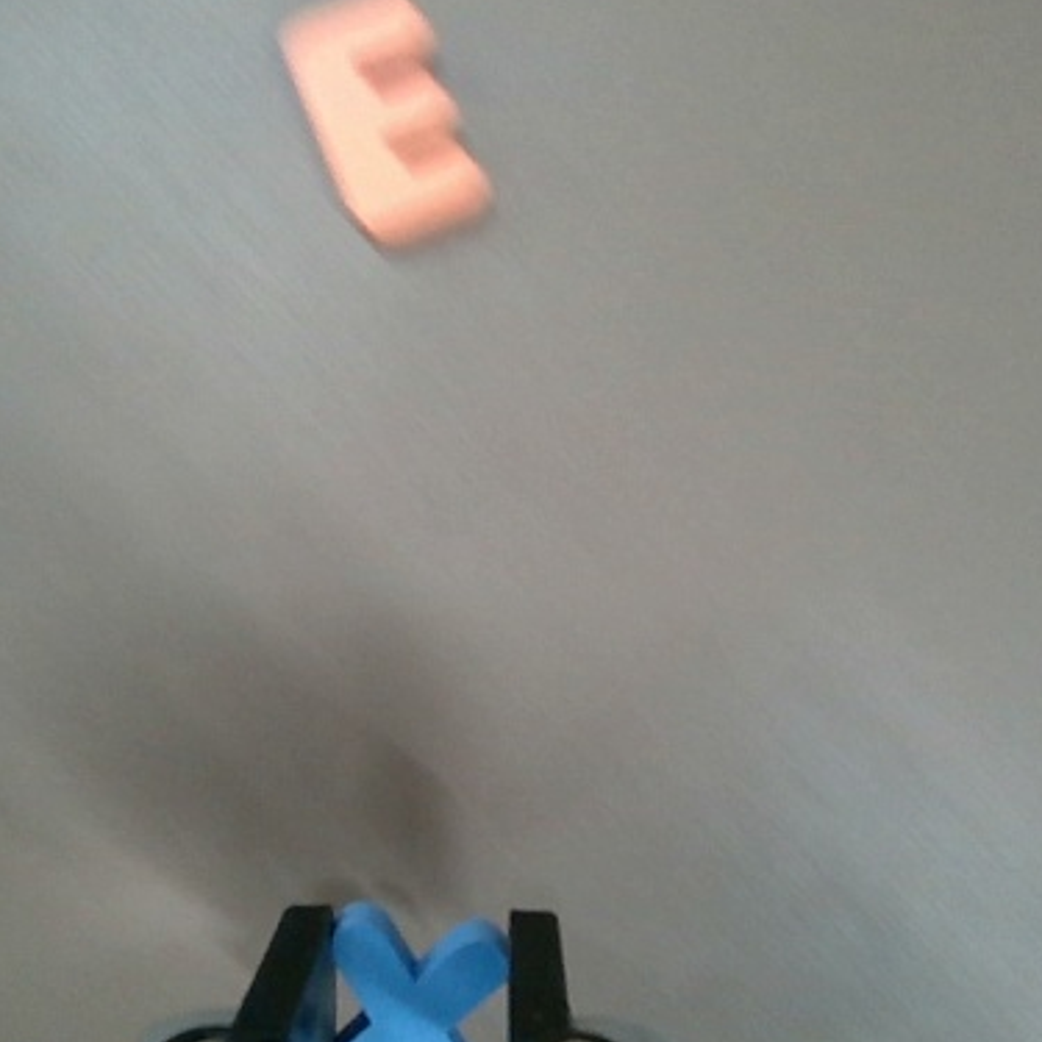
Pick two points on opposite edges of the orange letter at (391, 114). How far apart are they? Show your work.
Real size ≈ 2.0 cm
Opposite edges: (320, 142), (445, 94)
Apparent size = √((445 − 320)² + (142 − 94)²) = 134 px
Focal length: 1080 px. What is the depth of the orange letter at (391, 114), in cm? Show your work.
Depth = focal length × real size ÷ apparent size = 1080 × 2.0 ÷ 134 = 16.1 cm
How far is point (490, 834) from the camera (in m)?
0.182
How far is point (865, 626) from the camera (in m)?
0.182
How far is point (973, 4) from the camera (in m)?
0.172
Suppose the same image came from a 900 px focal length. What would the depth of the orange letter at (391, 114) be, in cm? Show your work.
Depth = focal length × real size ÷ apparent size = 900 × 2.0 ÷ 134 = 13.4 cm
